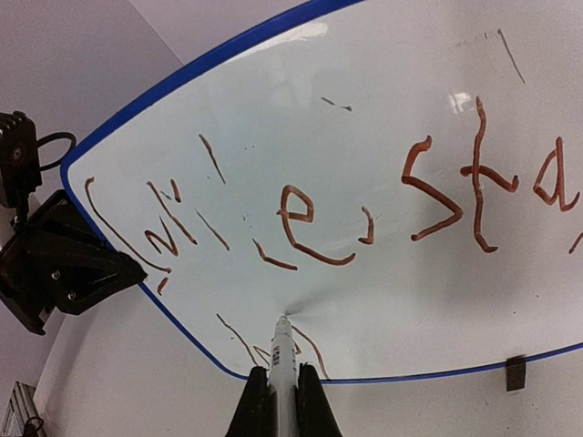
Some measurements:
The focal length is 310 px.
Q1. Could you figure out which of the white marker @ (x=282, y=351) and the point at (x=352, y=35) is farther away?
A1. In this photo, of the white marker @ (x=282, y=351) and the point at (x=352, y=35), the more distant one is the white marker @ (x=282, y=351).

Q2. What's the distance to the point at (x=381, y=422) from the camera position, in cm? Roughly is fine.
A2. The point at (x=381, y=422) has a depth from the camera of 19 cm.

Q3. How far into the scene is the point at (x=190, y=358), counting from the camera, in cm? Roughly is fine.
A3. The distance from the camera to the point at (x=190, y=358) is 29 cm.

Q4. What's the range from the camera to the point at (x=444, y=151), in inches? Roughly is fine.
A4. The depth of the point at (x=444, y=151) is 4 in.

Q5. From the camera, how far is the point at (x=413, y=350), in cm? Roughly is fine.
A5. From the viewpoint of this photo, the point at (x=413, y=350) is 16 cm away.

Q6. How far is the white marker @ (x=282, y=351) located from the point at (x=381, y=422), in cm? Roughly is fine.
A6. Going straight from the white marker @ (x=282, y=351) to the point at (x=381, y=422) covers 14 cm.

